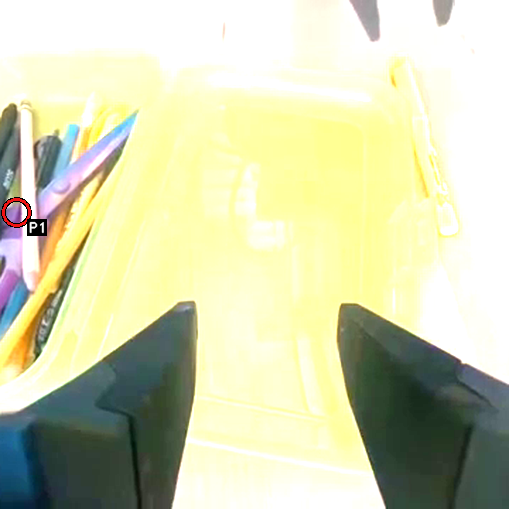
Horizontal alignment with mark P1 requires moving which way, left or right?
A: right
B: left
B: left
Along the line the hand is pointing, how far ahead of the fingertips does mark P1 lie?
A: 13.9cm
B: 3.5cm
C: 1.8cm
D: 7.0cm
A: 13.9cm
